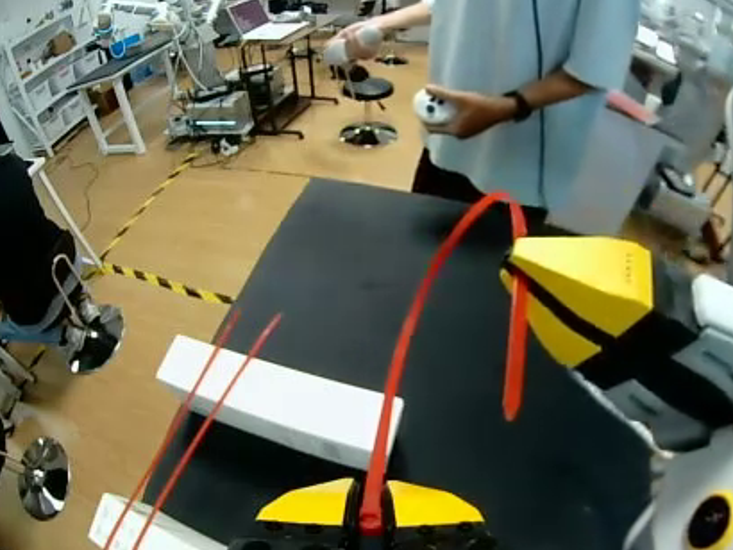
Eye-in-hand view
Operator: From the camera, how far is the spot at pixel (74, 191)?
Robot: Around 90.7 inches.
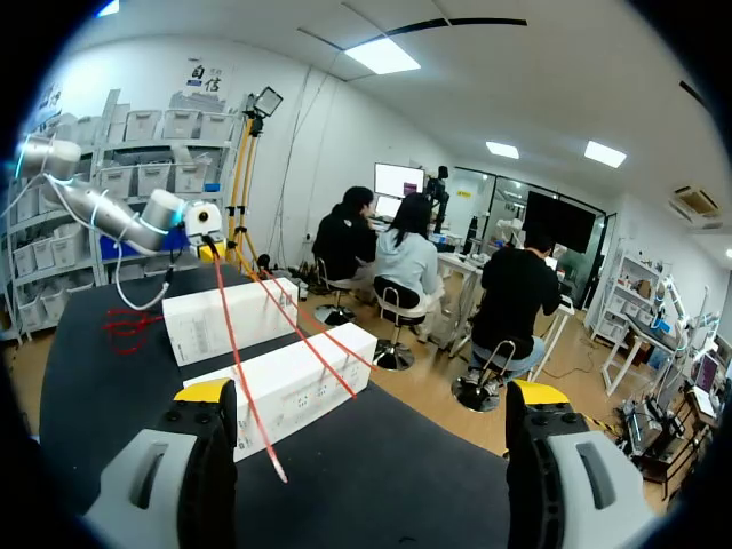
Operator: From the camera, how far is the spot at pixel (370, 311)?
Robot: Around 93.8 inches.
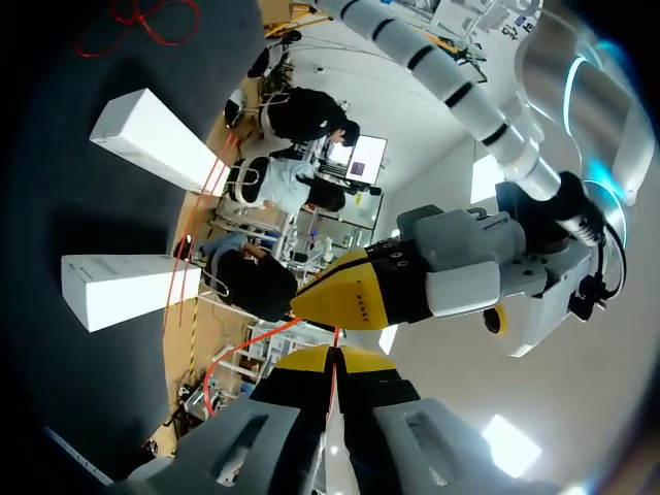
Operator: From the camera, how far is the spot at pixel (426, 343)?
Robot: Around 93.3 inches.
